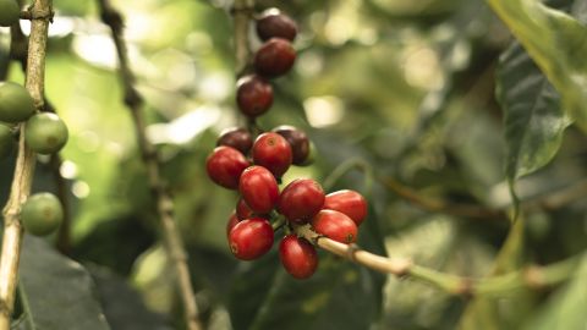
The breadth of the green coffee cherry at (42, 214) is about 0.013 m.
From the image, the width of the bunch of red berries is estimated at 0.049 m.
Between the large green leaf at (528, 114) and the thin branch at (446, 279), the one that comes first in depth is the thin branch.
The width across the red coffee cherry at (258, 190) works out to 0.013 m.
